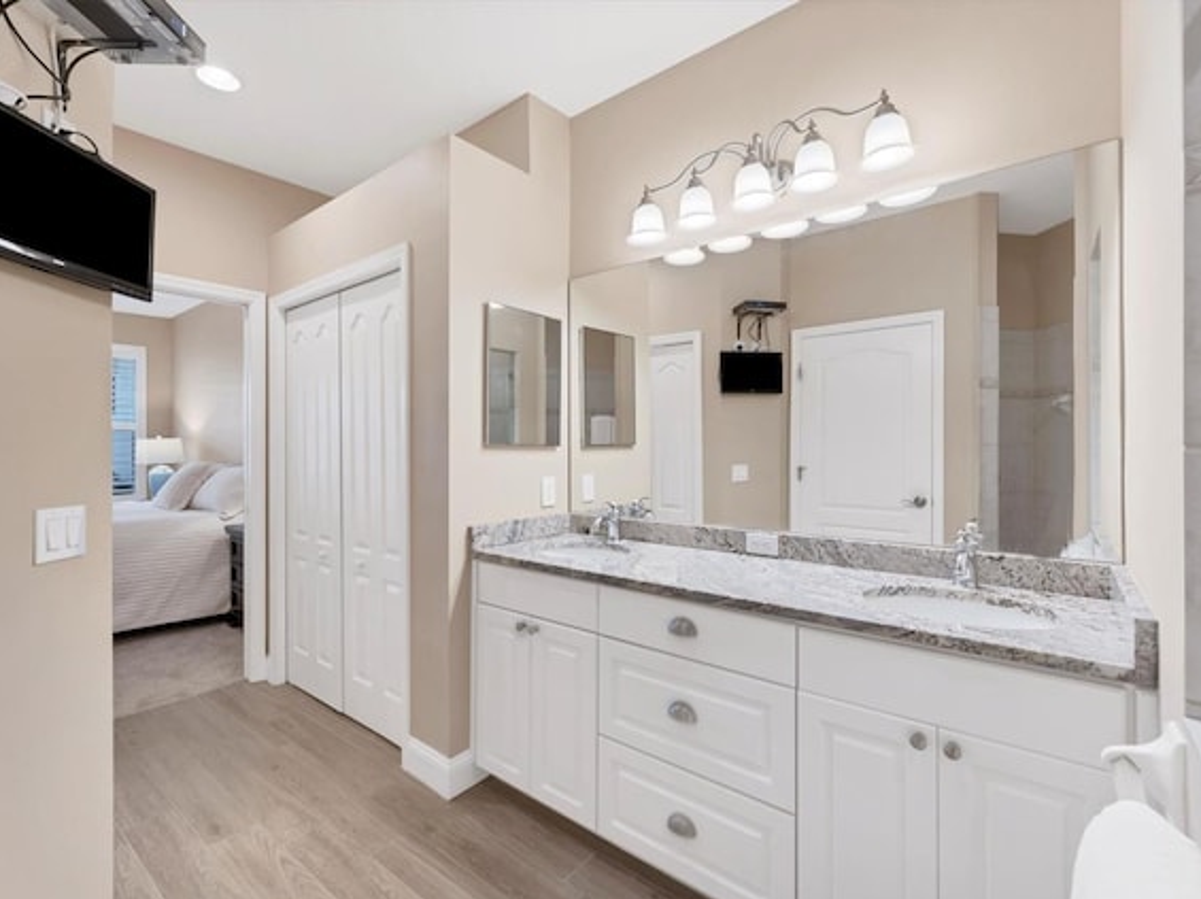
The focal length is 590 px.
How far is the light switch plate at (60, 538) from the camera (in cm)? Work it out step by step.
Edges: (59, 506), (59, 561)
Real size ~ 11.5 cm
Apparent size = 561 - 506 = 55 px
Distance = focal length * real size / apparent size = 590 * 11.5 / 55 = 123.4 cm
